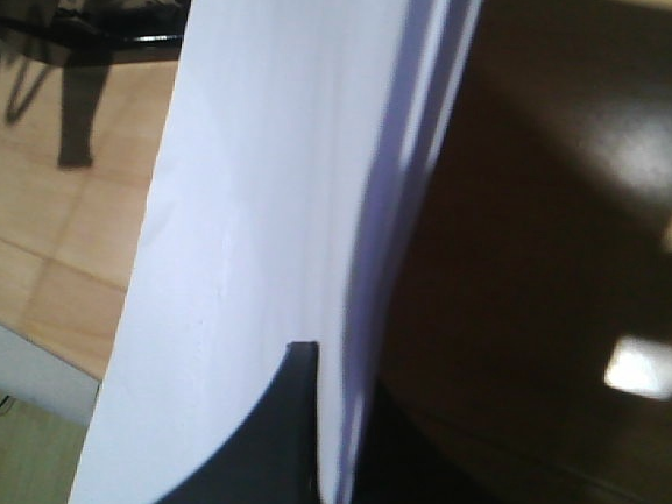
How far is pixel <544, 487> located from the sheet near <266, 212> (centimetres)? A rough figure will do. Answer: Around 13 centimetres
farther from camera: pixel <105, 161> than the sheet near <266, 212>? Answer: Yes
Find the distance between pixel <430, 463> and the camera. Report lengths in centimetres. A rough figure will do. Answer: Around 8 centimetres
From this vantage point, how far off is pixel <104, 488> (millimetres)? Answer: Around 230 millimetres
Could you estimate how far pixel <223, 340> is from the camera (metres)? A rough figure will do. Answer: Around 0.22 metres
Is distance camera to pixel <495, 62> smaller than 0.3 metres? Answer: Yes
